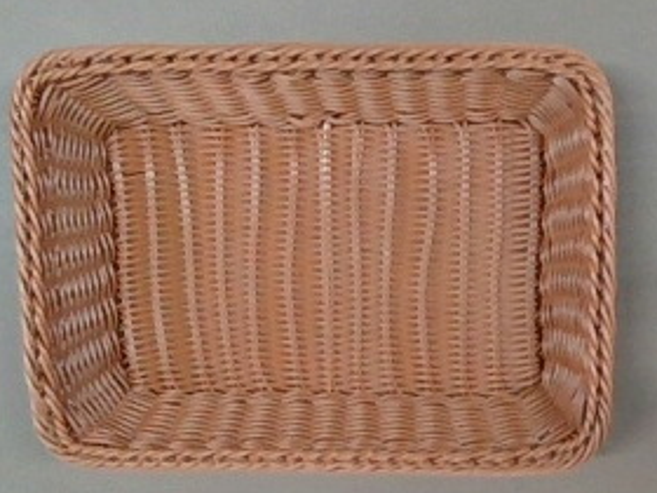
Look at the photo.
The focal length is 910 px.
[request] Find the depth of the brown basket located at (317, 59). (Unit: m)
[reply] roughly 0.529 m
[request] How far does point (573, 120) lie from the point of view of this shot? (Unit: m)
[reply] roughly 0.523 m
[request] Hey, which is nearer the camera, point (449, 454) or point (111, 146)?
[reply] point (449, 454)
[request] How far away does point (552, 390) sit from the point where this was shot? (Unit: m)
[reply] roughly 0.553 m
